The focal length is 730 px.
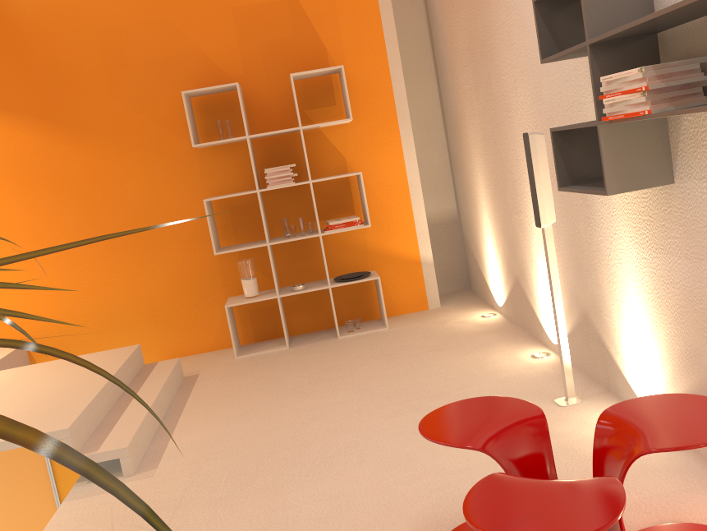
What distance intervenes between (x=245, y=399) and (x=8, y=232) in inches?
99.6

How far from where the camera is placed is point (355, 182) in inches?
228

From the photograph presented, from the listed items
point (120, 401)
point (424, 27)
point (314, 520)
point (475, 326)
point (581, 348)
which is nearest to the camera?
point (314, 520)

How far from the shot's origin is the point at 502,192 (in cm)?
480

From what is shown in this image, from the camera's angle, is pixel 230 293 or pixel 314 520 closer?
pixel 314 520

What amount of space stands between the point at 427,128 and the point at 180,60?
213 cm

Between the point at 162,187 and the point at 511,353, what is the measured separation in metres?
2.97

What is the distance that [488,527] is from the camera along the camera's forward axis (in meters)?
1.71

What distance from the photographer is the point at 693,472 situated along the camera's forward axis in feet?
8.75

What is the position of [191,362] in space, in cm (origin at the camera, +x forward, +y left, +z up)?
(564, 124, -75)

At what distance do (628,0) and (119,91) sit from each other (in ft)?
13.6

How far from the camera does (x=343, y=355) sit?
5.08m

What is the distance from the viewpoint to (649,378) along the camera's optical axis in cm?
308

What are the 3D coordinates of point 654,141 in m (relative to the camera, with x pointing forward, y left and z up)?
(2.54, -1.06, 0.44)

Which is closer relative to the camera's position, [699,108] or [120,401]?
[699,108]

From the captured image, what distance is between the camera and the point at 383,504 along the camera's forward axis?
2.86 m

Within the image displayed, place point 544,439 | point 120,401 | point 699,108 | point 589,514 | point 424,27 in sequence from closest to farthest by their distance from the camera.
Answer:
point 589,514, point 699,108, point 544,439, point 120,401, point 424,27

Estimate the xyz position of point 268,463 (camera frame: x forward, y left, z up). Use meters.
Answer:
(3.46, 0.40, -0.93)

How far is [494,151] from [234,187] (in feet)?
6.88

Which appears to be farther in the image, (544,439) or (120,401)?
(120,401)

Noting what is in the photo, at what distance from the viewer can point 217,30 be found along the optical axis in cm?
556

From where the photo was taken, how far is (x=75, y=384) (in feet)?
14.4

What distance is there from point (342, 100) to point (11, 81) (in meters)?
2.49
